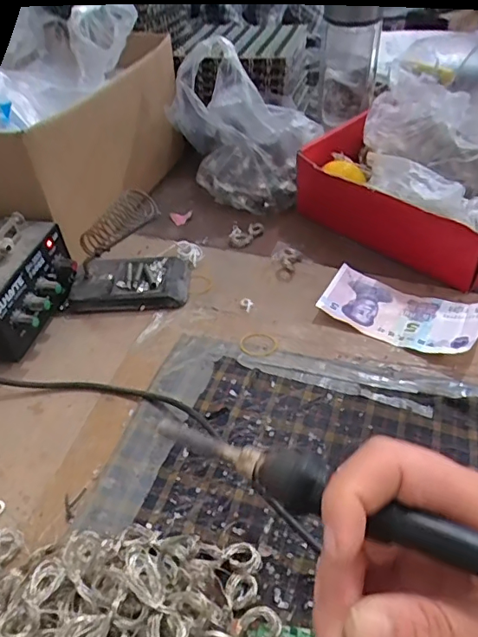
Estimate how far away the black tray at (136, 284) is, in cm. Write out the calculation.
Edges: (71, 286), (189, 283)
True size ~ 11.3 cm
Apparent size = sqrt((189 - 71)**2 + (286 - 283)**2) = 118 px
Focal length ~ 510 px
Depth = focal length * true size / apparent size = 510 * 11.3 / 118 = 48.8 cm
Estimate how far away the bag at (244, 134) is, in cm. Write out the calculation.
Edges: (176, 79), (295, 191)
True size ~ 18.4 cm
Apparent size = sqrt((295 - 176)**2 + (191 - 79)**2) = 163 px
Depth = focal length * true size / apparent size = 510 * 18.4 / 163 = 57.6 cm
